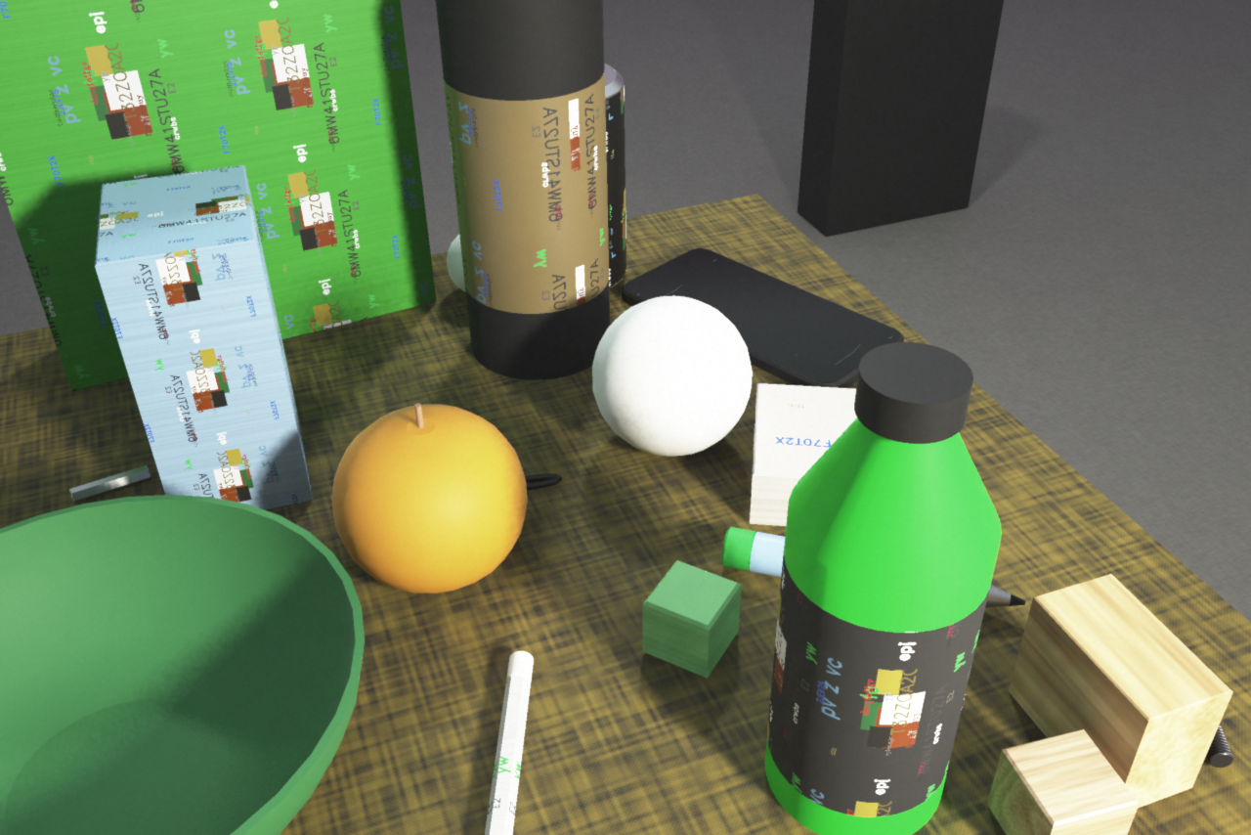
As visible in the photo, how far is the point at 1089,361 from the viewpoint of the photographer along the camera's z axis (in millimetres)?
1830

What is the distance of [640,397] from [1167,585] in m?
0.232

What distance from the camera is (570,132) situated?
54.1 cm

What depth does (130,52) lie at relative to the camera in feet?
1.758

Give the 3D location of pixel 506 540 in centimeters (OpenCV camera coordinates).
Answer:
(-4.7, 4.8, 46.3)

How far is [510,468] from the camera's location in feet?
1.522

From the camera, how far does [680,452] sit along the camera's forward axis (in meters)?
0.534

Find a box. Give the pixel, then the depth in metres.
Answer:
[201,336], 0.472 metres

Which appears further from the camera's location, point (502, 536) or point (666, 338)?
point (666, 338)

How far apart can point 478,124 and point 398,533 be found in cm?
20.2

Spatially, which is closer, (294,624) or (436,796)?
(436,796)

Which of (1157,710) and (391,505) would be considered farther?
(391,505)

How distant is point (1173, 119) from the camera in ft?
8.613

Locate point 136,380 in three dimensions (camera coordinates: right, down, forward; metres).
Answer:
(-0.197, -0.015, 0.473)

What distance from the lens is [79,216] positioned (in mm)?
563

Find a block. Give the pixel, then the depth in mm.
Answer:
(691,618), 432 mm

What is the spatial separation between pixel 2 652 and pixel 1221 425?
1662mm

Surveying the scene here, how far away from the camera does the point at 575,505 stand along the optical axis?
1.735 feet

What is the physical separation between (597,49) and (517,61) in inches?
1.67
